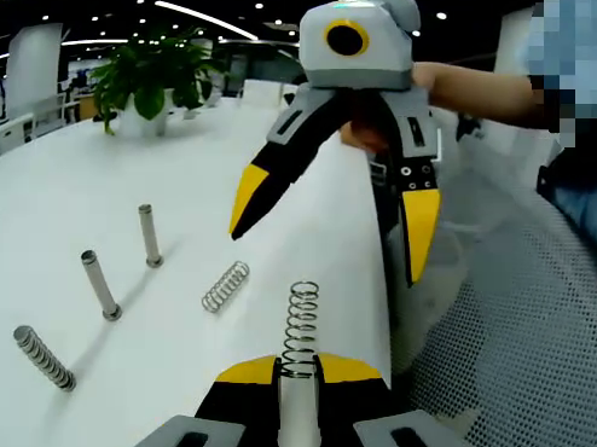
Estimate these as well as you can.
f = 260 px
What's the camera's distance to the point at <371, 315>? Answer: 8.2 in
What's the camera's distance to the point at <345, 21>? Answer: 4.6 in
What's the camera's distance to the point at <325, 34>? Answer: 5.1 in
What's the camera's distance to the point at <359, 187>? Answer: 18.7 in
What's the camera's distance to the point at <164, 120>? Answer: 23.4 in
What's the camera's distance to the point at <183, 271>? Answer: 8.4 in
